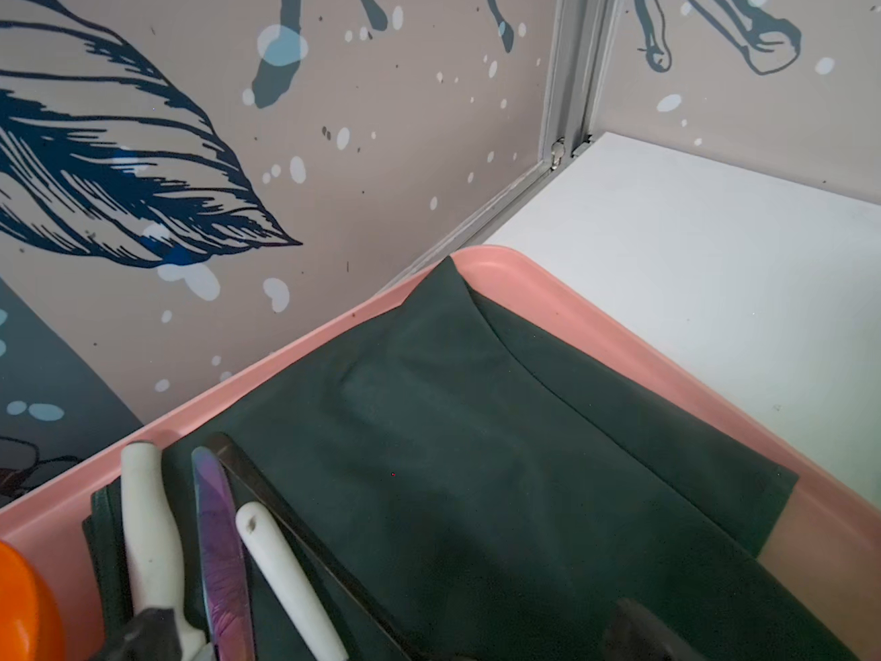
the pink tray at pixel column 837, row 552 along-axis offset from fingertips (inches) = 2.8
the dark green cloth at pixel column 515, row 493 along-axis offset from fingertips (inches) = 3.7
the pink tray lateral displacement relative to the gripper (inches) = 7.2 right
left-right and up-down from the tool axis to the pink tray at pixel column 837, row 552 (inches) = 7.2 right, 2.3 down
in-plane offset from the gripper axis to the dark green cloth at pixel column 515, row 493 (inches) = 2.1 right, 1.9 down
